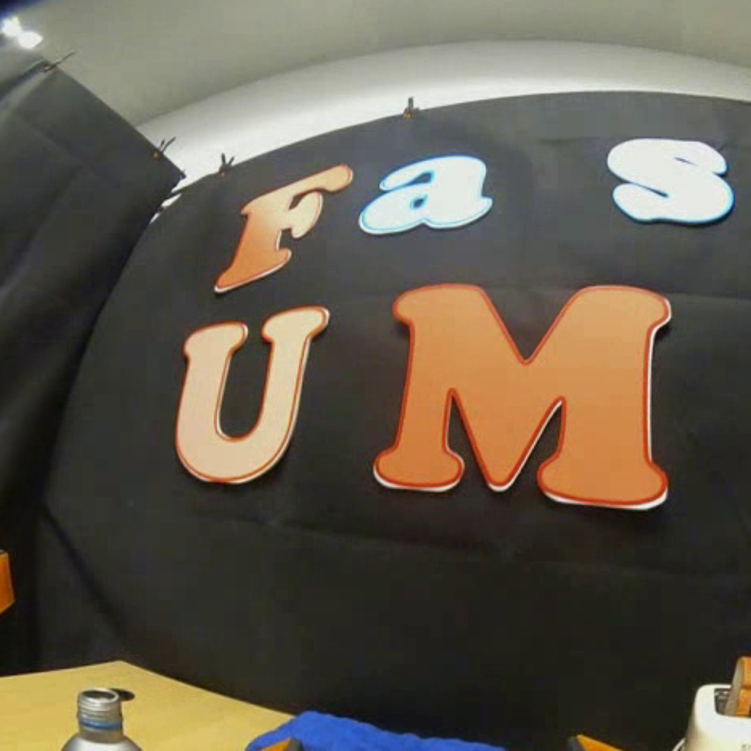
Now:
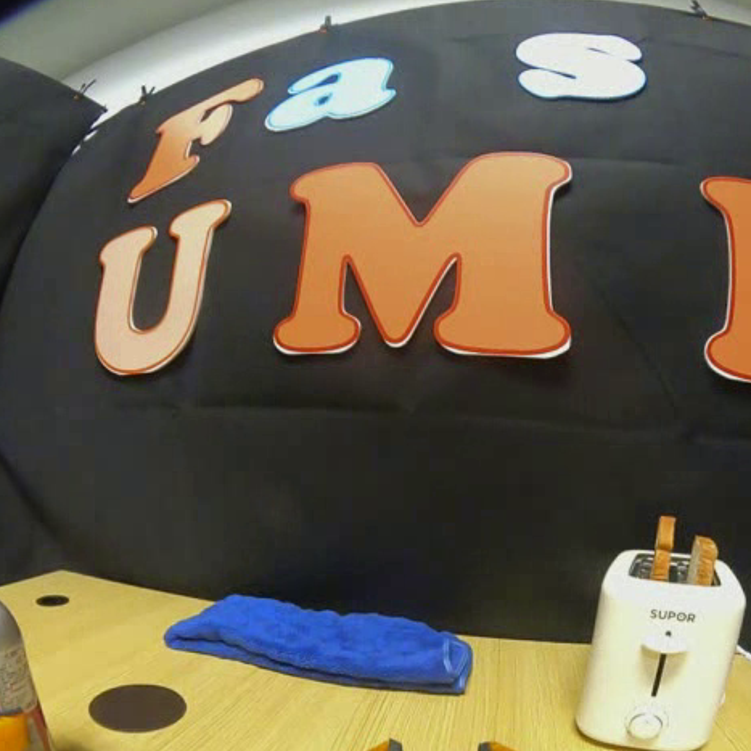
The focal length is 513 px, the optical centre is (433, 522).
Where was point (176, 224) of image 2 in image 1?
[269, 326]
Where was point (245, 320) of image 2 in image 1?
[340, 440]
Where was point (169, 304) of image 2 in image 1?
[261, 414]
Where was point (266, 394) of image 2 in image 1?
[361, 522]
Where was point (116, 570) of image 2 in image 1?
[182, 668]
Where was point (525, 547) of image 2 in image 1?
[608, 680]
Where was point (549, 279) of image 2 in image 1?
[648, 427]
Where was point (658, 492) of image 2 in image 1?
[735, 630]
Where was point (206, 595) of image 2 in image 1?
[281, 707]
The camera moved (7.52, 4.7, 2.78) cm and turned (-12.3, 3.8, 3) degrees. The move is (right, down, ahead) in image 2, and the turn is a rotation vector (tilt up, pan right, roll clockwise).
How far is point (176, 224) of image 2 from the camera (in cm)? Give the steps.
Same point in image 1: (269, 326)
Lens distortion: too large to triangulate
Depth ≈ 62.1 cm
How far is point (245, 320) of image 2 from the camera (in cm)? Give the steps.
Same point in image 1: (340, 440)
Lens distortion: too large to triangulate
Depth ≈ 61.4 cm
